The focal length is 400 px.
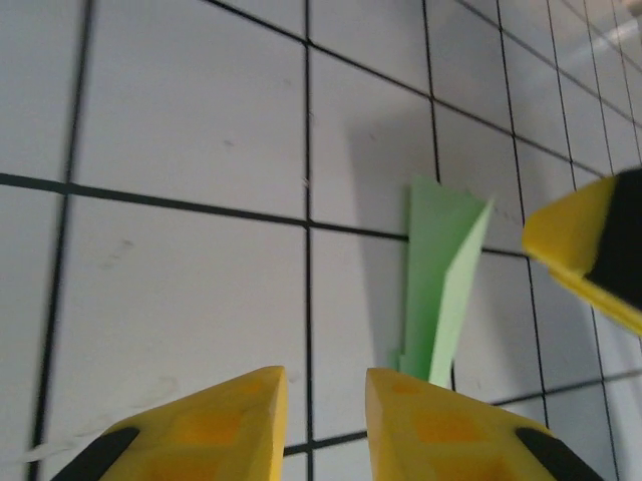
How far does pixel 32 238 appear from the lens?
0.129 meters

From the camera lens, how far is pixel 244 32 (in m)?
0.190

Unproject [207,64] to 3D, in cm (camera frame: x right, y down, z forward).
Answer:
(-5.0, -8.0, 17.6)

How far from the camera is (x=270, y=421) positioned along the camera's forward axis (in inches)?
2.63

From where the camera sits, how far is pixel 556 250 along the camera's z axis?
5.22 inches

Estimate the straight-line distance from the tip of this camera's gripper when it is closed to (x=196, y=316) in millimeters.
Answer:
79

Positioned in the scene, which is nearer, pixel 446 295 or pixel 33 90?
pixel 33 90

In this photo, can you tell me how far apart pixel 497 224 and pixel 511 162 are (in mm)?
61

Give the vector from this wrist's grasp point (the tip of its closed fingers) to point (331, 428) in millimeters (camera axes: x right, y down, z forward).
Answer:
(4, 51, 86)

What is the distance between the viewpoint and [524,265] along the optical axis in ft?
0.976

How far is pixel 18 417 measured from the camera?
12.0 cm

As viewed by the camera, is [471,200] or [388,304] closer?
[388,304]

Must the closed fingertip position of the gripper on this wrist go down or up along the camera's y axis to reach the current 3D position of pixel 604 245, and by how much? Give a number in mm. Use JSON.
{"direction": "up", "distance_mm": 34}

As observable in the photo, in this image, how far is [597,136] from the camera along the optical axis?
428 mm

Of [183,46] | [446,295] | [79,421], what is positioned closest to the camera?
[79,421]

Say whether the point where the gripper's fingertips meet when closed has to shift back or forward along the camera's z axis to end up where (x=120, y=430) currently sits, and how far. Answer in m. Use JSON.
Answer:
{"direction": "back", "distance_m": 0.030}

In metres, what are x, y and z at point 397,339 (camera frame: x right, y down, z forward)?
(0.042, 0.052, 0.213)

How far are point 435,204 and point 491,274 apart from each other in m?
0.067

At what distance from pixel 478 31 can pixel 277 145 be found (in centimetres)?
23.4

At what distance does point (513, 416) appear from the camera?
68 mm

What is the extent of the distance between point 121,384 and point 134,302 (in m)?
0.028

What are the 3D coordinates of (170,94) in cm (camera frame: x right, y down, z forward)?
(-6.2, -6.2, 16.4)

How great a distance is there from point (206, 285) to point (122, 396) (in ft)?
0.159

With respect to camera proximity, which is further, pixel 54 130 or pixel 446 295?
pixel 446 295

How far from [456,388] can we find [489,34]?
0.284 m

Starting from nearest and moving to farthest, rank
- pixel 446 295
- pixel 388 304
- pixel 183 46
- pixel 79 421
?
pixel 79 421, pixel 183 46, pixel 388 304, pixel 446 295

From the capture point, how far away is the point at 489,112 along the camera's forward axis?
1.003 ft
